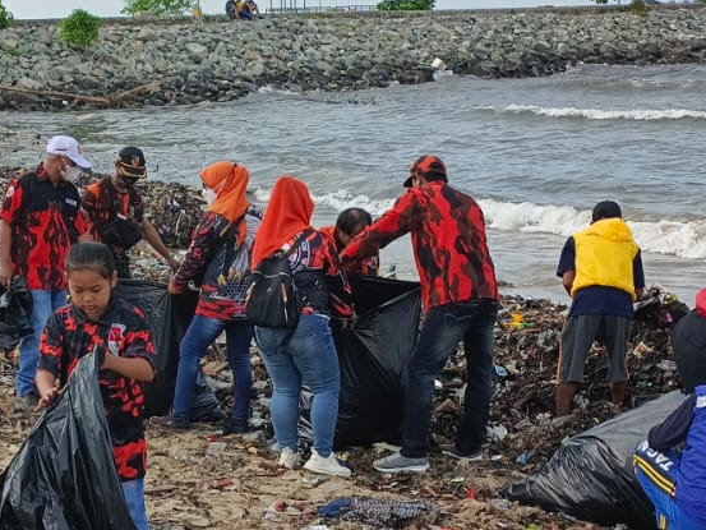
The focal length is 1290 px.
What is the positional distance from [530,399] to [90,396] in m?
4.25

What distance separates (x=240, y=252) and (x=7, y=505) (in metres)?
3.01

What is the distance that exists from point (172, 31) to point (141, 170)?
39.9m

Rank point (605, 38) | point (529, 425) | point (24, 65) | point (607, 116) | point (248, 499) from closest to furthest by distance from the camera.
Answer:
point (248, 499) < point (529, 425) < point (607, 116) < point (24, 65) < point (605, 38)

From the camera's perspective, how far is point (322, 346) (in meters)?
6.40

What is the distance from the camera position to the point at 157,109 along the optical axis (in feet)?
118

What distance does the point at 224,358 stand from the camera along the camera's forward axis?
28.9 feet

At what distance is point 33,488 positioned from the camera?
395 cm

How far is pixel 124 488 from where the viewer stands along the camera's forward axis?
14.5 feet

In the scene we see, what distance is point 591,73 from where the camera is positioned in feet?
151

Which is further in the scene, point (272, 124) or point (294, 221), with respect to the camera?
point (272, 124)

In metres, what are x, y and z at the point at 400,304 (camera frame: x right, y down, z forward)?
(0.24, 0.21, 6.94)

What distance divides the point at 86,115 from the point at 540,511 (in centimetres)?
2962

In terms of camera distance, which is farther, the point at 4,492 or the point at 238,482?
the point at 238,482

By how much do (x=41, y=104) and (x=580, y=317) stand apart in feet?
101

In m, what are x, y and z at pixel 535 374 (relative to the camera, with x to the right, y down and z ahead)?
(1.08, 0.67, 8.03)

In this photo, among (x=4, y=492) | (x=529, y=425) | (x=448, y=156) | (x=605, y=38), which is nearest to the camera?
(x=4, y=492)

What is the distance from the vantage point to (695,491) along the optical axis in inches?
219

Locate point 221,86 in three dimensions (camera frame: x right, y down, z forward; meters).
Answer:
(-4.09, -5.52, 40.02)

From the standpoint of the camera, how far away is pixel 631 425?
6113 millimetres

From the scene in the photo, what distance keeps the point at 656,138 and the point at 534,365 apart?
1986 centimetres

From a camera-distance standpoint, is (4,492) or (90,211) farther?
(90,211)

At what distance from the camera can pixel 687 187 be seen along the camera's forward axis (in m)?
20.6
